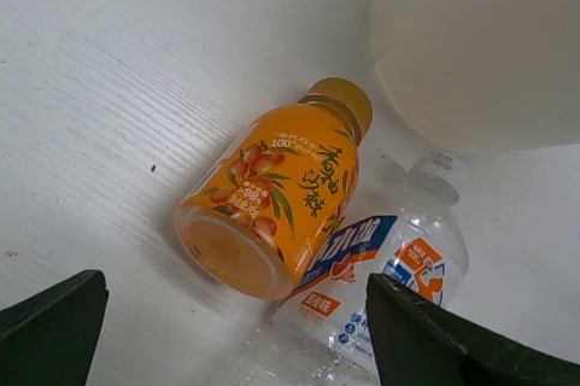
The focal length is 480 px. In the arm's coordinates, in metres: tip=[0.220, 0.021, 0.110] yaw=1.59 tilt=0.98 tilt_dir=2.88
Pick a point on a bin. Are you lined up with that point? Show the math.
Bin: pixel (513, 45)
Going straight down, the gripper lands at: (162, 269)
Offset right in the image ≈ 0.134 m
Offset up in the image ≈ 0.102 m
Image right, in the arm's axes = (cos(yaw), sin(yaw)) = (cos(1.59), sin(1.59)) = (-0.019, 1.000)
Image up, in the arm's axes = (-sin(yaw), cos(yaw)) = (-1.000, -0.019)
Move = offset right × image right + offset up × image up = 0.134 × (-0.019, 1.000) + 0.102 × (-1.000, -0.019) = (-0.105, 0.132) m
New position = tip + move = (0.220, 0.021) + (-0.105, 0.132) = (0.115, 0.153) m
Length of the move = √((-0.105)² + 0.132²) = 0.169 m
Lined up (within 0.02 m)? 0.169 ≥ 0.02, so no
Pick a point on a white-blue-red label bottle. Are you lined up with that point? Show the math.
White-blue-red label bottle: pixel (356, 334)
Going straight down, the gripper lands at: (162, 269)
Offset right in the image ≈ 0.074 m
Offset up in the image ≈ -0.027 m
Image right, in the arm's axes = (cos(yaw), sin(yaw)) = (cos(1.59), sin(1.59)) = (-0.019, 1.000)
Image up, in the arm's axes = (-sin(yaw), cos(yaw)) = (-1.000, -0.019)
Move = offset right × image right + offset up × image up = 0.074 × (-0.019, 1.000) + (-0.027) × (-1.000, -0.019) = (0.026, 0.075) m
New position = tip + move = (0.220, 0.021) + (0.026, 0.075) = (0.246, 0.096) m
Length of the move = √(0.026² + 0.075²) = 0.079 m
Lined up (within 0.02 m)? 0.079 ≥ 0.02, so no
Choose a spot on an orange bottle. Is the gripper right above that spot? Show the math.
Orange bottle: pixel (277, 202)
Going straight down, the gripper lands at: (162, 269)
Offset right in the image ≈ 0.031 m
Offset up in the image ≈ 0.029 m
Image right, in the arm's axes = (cos(yaw), sin(yaw)) = (cos(1.59), sin(1.59)) = (-0.019, 1.000)
Image up, in the arm's axes = (-sin(yaw), cos(yaw)) = (-1.000, -0.019)
Move = offset right × image right + offset up × image up = 0.031 × (-0.019, 1.000) + 0.029 × (-1.000, -0.019) = (-0.030, 0.030) m
New position = tip + move = (0.220, 0.021) + (-0.030, 0.030) = (0.190, 0.051) m
Length of the move = √((-0.030)² + 0.030²) = 0.042 m
Lined up (within 0.02 m)? 0.042 ≥ 0.02, so no
